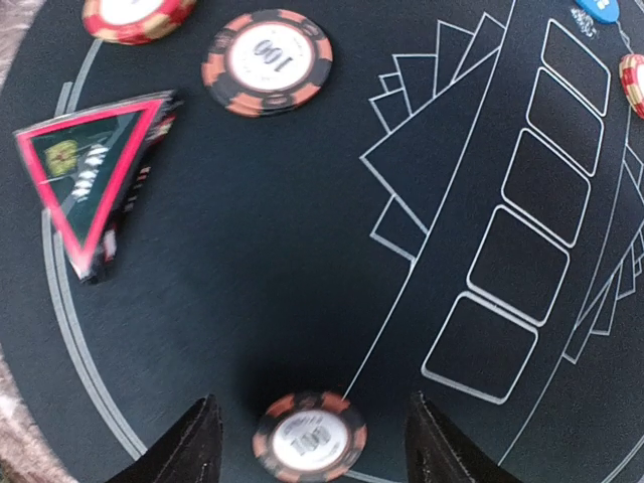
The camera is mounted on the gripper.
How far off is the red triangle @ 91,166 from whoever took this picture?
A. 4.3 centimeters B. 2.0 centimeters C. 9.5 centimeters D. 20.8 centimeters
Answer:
C. 9.5 centimeters
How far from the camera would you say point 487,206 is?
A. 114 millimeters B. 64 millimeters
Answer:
A. 114 millimeters
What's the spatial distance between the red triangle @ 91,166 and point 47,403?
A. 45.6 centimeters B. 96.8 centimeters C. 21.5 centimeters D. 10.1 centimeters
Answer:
D. 10.1 centimeters
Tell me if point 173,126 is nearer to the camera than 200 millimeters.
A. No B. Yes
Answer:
B. Yes
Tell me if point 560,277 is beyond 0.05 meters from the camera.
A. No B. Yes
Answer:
B. Yes
